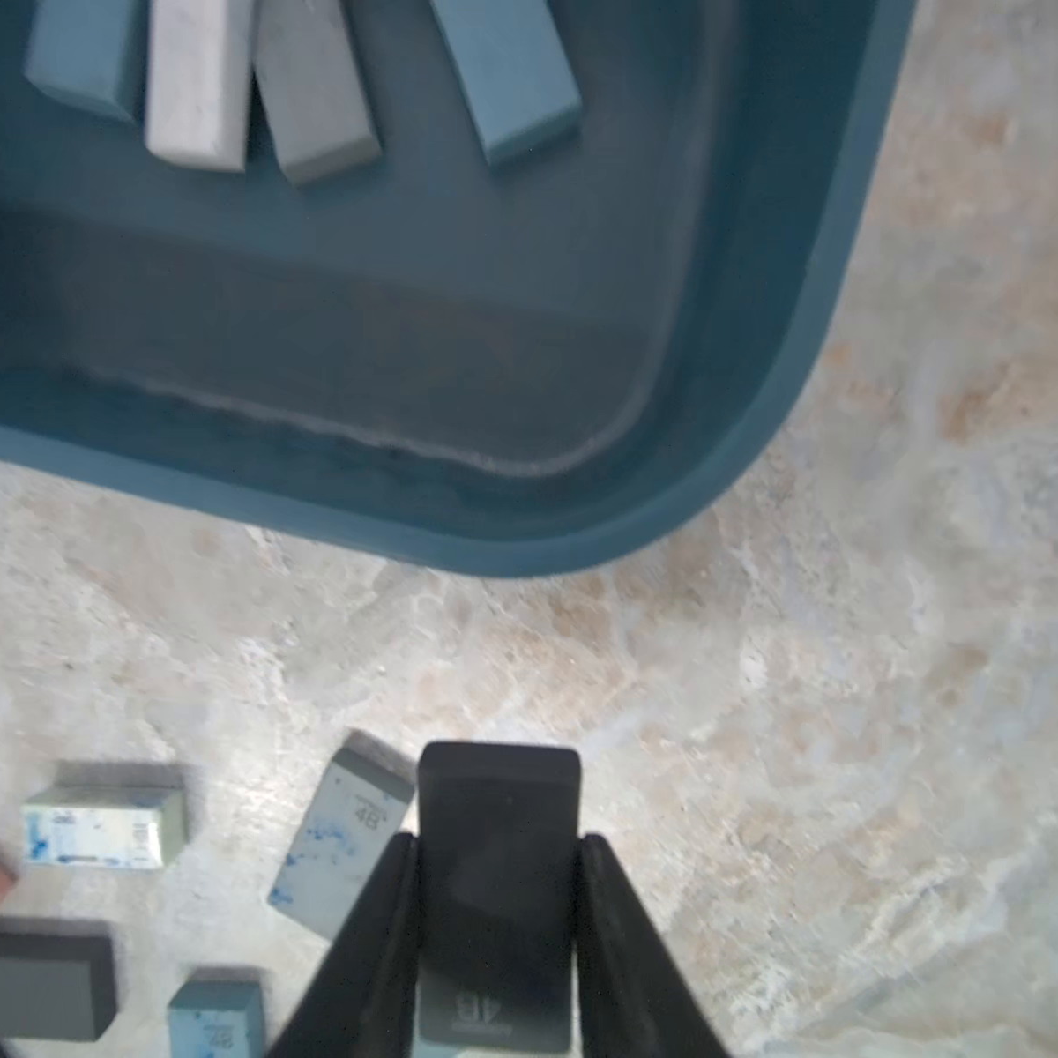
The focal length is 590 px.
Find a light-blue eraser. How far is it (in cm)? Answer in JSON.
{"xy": [215, 1019], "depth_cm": 17.0}
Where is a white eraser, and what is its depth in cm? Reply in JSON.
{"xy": [191, 112], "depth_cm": 14.3}
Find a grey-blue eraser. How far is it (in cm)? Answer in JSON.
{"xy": [502, 34], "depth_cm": 14.0}
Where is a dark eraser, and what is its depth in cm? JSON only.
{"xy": [33, 986], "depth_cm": 17.4}
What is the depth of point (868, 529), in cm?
15.4
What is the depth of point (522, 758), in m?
0.090
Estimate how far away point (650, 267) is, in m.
0.150
